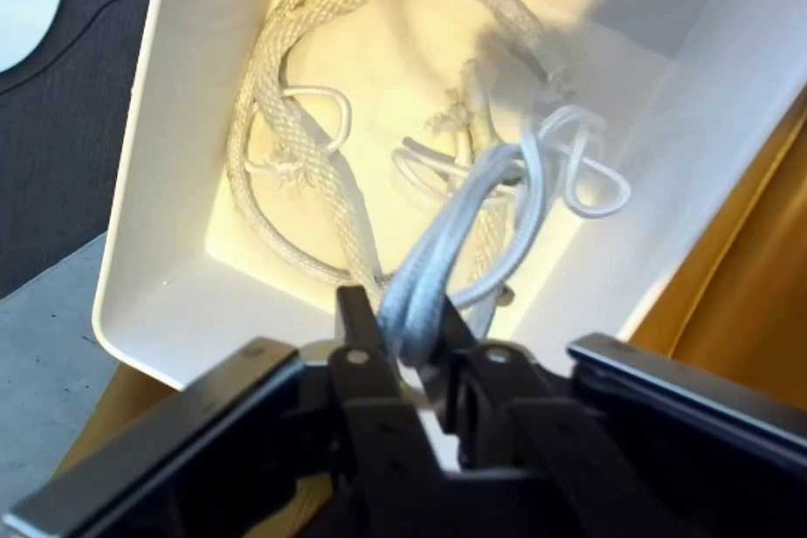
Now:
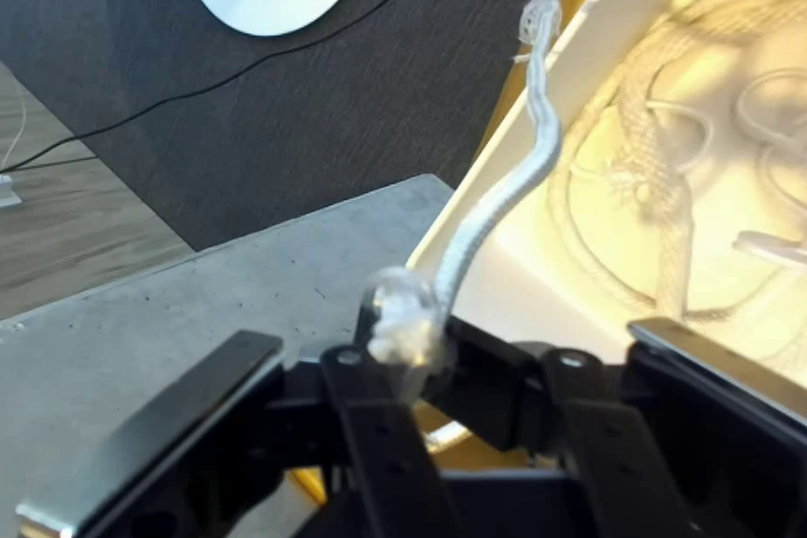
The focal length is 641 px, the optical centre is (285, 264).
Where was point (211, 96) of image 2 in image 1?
out of view
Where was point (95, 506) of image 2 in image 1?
on the gripper
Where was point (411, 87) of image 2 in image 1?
hidden
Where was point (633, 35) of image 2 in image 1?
[245, 32]
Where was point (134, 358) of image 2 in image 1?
out of view
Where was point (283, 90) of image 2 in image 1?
[27, 126]
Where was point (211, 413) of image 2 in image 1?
on the gripper
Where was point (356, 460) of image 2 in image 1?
on the gripper
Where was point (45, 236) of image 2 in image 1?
out of view
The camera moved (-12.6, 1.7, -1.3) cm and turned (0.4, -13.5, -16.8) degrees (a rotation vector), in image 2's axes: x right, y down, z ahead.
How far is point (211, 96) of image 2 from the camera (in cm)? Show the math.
Match in image 1: out of view, so can't triangulate
Depth by eye ≈ 182.2 cm
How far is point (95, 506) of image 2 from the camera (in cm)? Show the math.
Match in image 1: it moves with the camera, so can't triangulate
Depth by eye ≈ 8.7 cm
